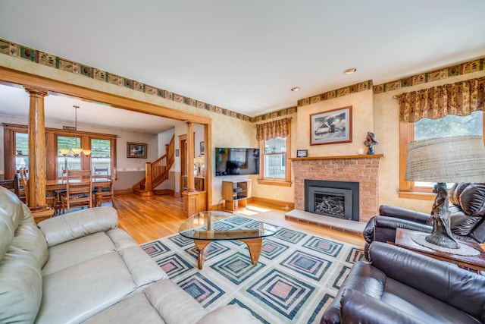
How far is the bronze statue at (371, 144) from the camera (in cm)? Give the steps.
Edge pixels: (374, 133), (366, 154)
Actual size ≈ 37.5 cm
Apparent size = √((374 - 366)² + (154 - 133)²) = 22 px
Focal length ≈ 180 px
Distance from the camera = focal length × actual size / apparent size = 180 × 37.5 / 22 = 306.8 cm
